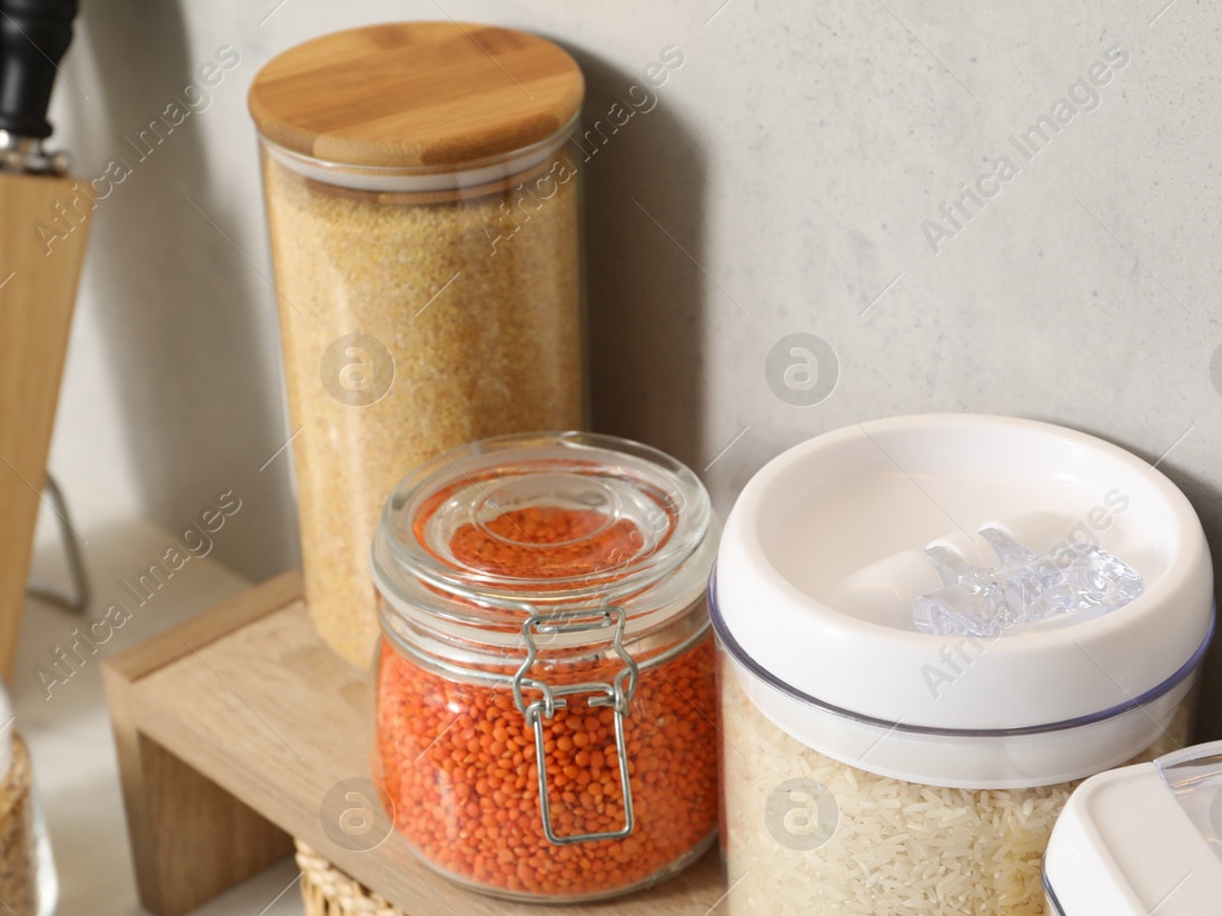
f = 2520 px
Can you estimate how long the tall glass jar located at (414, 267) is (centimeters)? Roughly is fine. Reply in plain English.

It comes to about 20 cm.

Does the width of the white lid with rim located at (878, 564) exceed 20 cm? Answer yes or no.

no

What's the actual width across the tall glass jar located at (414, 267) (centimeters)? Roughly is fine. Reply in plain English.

About 9 cm across.

